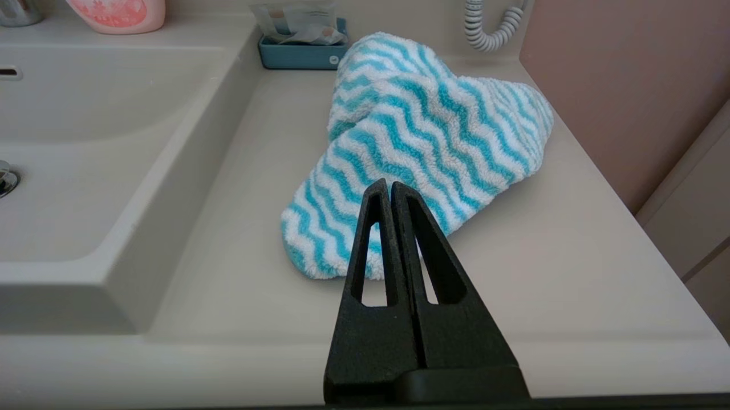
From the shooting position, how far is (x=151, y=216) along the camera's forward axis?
250 millimetres

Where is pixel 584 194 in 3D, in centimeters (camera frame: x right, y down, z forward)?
(19.0, -1.0, 32.3)

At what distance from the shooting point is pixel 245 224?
303 mm

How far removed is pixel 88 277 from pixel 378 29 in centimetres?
42.3

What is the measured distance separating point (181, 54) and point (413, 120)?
308 millimetres

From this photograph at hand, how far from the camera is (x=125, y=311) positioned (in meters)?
0.221

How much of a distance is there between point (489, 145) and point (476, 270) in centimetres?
9.2

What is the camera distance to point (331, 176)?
0.839 ft

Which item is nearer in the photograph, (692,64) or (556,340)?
(556,340)

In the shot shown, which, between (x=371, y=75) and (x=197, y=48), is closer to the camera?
(x=371, y=75)

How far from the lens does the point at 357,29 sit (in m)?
0.481

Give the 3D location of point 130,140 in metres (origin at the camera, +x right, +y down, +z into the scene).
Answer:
(-0.283, -0.079, 0.439)

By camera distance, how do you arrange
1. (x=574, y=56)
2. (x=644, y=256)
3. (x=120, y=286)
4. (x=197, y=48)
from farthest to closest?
1. (x=574, y=56)
2. (x=197, y=48)
3. (x=644, y=256)
4. (x=120, y=286)

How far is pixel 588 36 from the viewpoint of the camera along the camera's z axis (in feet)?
1.614

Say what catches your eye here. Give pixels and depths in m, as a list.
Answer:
- towel (422, 136): 0.249 m

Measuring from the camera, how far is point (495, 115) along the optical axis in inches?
10.41

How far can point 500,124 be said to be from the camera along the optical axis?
0.269 metres

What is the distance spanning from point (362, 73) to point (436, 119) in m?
0.067
